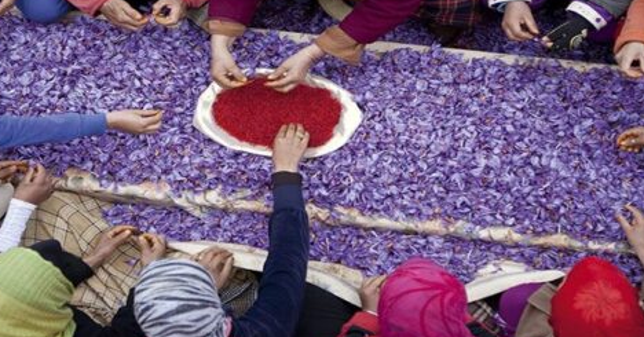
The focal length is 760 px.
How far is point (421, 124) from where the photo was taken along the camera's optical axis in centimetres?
304

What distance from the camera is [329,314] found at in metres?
2.71

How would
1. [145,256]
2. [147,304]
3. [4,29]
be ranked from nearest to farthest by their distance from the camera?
[147,304], [145,256], [4,29]

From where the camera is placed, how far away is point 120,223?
2970 millimetres

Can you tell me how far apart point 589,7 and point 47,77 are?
7.40ft

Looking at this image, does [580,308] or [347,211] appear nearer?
[580,308]

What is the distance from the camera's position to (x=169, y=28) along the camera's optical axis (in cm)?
326

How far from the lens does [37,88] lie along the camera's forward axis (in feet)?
10.2

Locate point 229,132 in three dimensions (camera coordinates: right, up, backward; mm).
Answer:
(-373, 144, -3020)

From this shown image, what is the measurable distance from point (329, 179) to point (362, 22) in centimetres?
63

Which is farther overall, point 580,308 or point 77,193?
point 77,193

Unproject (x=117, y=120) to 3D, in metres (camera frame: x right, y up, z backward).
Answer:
(-0.79, 0.19, -2.87)

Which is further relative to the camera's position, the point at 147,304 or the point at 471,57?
the point at 471,57

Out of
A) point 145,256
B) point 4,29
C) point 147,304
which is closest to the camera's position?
point 147,304

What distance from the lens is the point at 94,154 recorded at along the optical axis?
3.02 m

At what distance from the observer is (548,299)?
2605 mm

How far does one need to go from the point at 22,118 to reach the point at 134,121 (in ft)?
1.35

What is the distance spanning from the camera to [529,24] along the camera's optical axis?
123 inches

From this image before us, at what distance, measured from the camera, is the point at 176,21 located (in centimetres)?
320

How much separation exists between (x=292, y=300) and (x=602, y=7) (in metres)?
1.74

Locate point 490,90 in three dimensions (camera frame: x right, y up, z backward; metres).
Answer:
(0.68, 0.32, -3.12)

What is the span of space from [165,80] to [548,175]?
1579mm

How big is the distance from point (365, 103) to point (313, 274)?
735 mm
